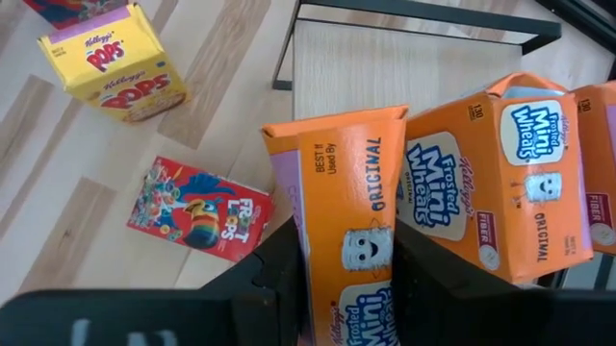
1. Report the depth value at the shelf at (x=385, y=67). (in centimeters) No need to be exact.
24 centimeters.
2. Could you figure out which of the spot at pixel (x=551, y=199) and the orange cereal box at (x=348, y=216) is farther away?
The spot at pixel (x=551, y=199).
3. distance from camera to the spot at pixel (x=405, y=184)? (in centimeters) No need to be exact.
17 centimeters.
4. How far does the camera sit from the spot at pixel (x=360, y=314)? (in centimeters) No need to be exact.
8 centimeters.
